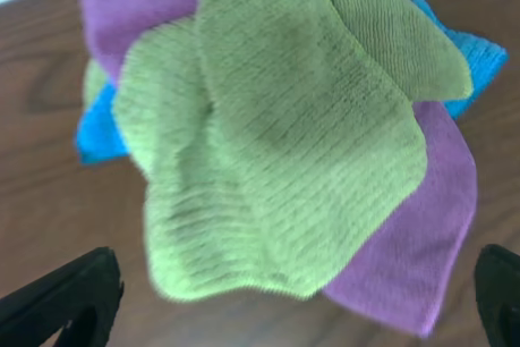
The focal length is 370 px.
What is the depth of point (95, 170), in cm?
26.5
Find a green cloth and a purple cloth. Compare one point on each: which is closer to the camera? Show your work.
Green cloth: at (270, 86), depth ≈ 17.8 cm
Purple cloth: at (389, 286), depth ≈ 21.0 cm
Depths: 17.8 < 21.0
Closer: green cloth
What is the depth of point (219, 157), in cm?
17.9
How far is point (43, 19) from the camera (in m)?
0.295
